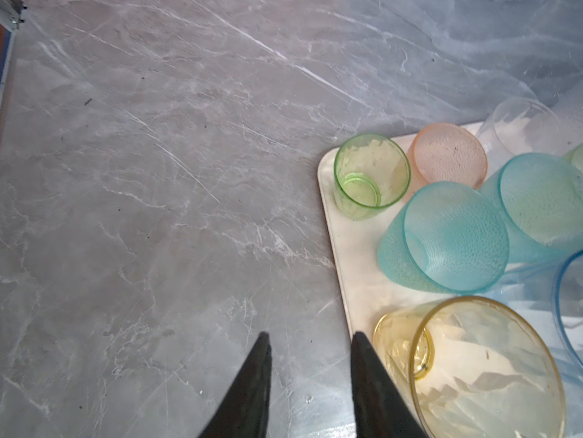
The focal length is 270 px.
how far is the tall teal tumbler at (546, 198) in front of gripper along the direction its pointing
121 millimetres
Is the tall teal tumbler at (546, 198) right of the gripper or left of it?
right
